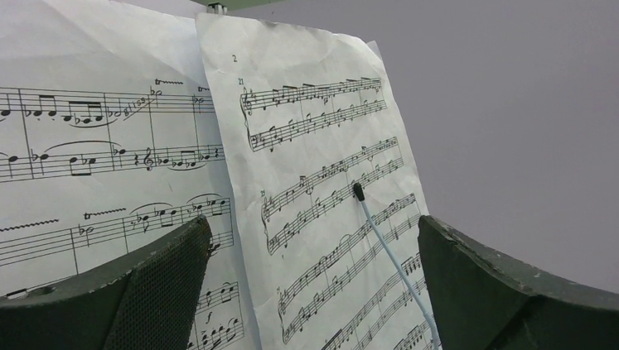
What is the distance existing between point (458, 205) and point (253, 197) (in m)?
0.49

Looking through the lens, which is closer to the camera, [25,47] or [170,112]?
[25,47]

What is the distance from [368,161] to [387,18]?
1.390ft

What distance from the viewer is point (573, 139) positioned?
1.724ft

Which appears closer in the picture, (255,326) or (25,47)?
(25,47)

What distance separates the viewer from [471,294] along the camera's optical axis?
96mm

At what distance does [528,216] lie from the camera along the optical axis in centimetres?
55.8

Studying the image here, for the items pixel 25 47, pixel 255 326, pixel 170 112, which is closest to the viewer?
pixel 25 47

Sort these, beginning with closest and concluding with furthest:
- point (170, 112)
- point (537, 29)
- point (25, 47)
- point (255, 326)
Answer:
1. point (25, 47)
2. point (170, 112)
3. point (255, 326)
4. point (537, 29)

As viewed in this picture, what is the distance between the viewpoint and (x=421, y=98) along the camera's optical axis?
595mm

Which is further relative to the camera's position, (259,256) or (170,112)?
(259,256)

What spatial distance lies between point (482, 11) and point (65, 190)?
0.62 meters

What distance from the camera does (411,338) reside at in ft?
0.95

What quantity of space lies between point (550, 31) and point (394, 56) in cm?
23.2

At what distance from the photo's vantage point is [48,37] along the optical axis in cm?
11.7

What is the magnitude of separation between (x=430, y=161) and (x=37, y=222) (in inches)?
22.24

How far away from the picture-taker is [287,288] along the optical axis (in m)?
0.20

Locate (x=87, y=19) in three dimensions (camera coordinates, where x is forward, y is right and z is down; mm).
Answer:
(126, -78, -55)

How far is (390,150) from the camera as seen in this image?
0.30 metres

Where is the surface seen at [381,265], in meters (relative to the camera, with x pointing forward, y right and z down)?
(0.277, 0.056, 0.070)

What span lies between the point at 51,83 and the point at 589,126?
25.21 inches

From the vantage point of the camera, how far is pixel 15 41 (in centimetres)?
11.0

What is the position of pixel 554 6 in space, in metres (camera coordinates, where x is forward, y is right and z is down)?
(0.530, 0.369, -0.254)
